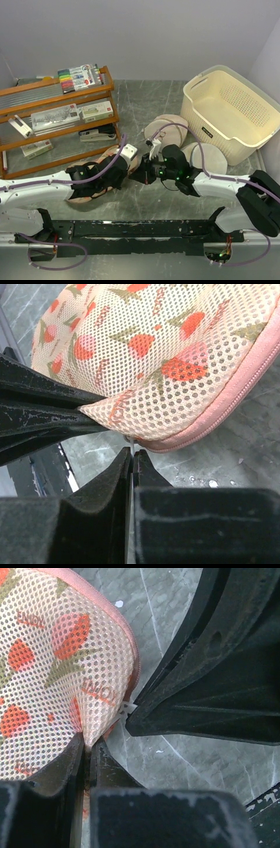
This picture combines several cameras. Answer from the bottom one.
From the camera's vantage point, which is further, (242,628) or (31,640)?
(31,640)

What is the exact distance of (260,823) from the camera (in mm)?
254

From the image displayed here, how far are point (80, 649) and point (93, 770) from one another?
0.064 metres

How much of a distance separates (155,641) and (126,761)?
0.115 metres

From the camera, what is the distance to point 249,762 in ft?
0.829

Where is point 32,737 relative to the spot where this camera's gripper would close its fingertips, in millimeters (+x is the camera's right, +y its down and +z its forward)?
(-39, 0, 6)

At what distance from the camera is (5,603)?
0.141m

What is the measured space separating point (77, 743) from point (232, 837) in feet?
0.312

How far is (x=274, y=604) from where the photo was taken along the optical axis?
0.260 ft

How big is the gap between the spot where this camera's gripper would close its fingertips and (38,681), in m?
0.049

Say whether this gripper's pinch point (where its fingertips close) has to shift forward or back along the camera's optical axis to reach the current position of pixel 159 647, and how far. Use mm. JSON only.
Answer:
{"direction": "forward", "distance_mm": 92}

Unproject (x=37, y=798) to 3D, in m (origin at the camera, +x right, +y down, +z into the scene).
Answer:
(-0.017, 0.015, 0.039)

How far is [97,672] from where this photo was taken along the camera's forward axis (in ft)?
0.401

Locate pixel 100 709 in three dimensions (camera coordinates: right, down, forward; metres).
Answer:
(-0.019, 0.001, 0.120)

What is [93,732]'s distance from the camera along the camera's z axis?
0.119 metres

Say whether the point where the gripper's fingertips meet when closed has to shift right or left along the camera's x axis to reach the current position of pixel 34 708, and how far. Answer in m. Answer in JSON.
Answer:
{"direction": "left", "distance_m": 0.039}

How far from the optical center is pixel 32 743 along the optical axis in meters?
0.151

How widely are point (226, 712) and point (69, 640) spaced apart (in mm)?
86

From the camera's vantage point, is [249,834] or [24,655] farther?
[24,655]

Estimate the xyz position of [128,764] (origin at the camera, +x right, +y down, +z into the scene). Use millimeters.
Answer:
(-12, 53, 236)

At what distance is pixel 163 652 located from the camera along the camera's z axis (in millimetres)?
239

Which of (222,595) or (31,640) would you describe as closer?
(222,595)

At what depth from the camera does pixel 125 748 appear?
0.773 feet

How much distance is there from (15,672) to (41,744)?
0.164 feet

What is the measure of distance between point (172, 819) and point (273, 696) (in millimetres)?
95

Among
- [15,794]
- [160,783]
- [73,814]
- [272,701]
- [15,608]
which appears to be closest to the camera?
[15,794]

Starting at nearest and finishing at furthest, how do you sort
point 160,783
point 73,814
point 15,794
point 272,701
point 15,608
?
point 15,794
point 73,814
point 272,701
point 15,608
point 160,783
